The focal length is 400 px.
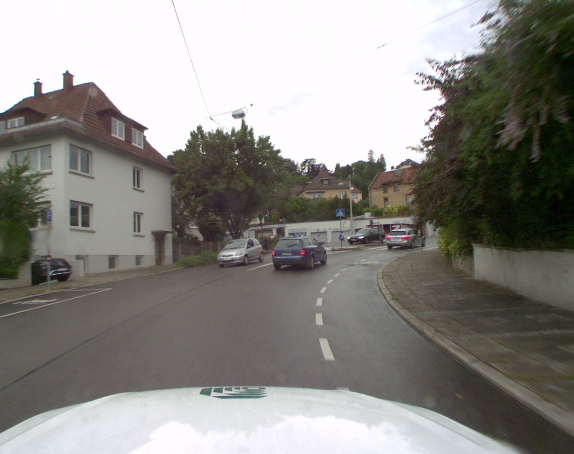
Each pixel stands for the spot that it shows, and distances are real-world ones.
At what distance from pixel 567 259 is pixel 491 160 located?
1.98m

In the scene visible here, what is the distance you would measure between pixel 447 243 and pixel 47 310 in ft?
43.0

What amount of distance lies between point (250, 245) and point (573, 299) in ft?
55.3

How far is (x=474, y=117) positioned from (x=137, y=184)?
2298 centimetres

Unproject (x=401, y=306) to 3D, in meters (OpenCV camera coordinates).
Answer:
(2.18, 1.57, 8.37)

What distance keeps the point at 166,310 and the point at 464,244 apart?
861 centimetres

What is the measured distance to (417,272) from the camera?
1409cm

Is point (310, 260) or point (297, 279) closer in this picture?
point (297, 279)

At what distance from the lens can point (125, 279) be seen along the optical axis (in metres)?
17.0

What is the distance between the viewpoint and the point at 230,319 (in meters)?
7.43

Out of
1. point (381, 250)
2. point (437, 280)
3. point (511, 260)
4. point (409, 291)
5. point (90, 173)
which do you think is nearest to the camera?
point (511, 260)

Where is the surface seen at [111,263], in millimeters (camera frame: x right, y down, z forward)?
(-10485, 2108, 22324)

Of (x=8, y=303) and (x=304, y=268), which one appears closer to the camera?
(x=8, y=303)

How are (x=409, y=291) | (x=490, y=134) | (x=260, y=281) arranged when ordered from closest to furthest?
(x=490, y=134), (x=409, y=291), (x=260, y=281)

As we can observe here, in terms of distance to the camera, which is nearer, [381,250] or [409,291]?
[409,291]

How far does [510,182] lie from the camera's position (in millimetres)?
7143

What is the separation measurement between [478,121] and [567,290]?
3.15 metres

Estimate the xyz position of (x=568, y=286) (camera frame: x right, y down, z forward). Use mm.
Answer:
(4480, 970, 7308)

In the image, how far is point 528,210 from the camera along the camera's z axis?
7.73 m

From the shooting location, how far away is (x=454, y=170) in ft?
24.8

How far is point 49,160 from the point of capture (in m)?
19.9

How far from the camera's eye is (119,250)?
23.1 m

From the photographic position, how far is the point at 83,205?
809 inches
